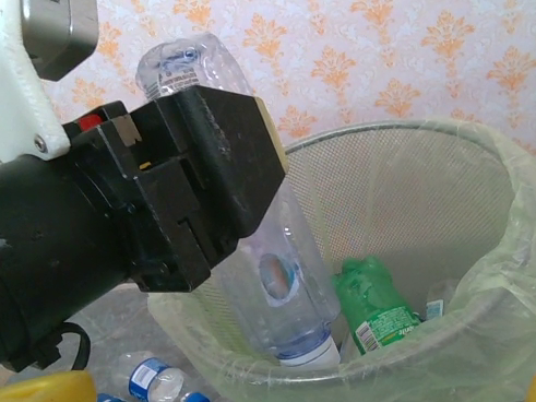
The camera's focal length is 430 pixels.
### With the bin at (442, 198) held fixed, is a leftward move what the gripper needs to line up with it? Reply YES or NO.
NO.

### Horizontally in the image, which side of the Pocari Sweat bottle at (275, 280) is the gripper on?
right

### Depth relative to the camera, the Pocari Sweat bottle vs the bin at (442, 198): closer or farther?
closer

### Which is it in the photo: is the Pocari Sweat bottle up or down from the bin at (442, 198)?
down

